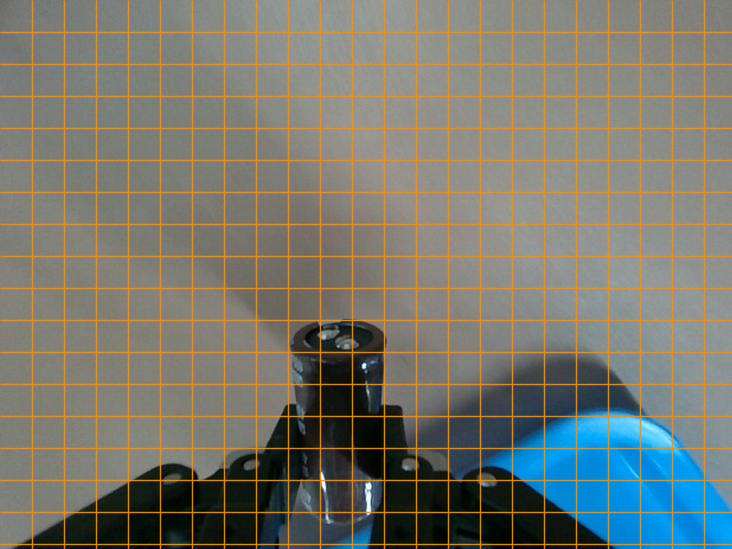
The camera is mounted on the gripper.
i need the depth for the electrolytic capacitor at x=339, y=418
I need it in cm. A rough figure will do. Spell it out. Thirteen centimetres.
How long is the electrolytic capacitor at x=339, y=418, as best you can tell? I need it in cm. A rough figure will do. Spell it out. Six centimetres.
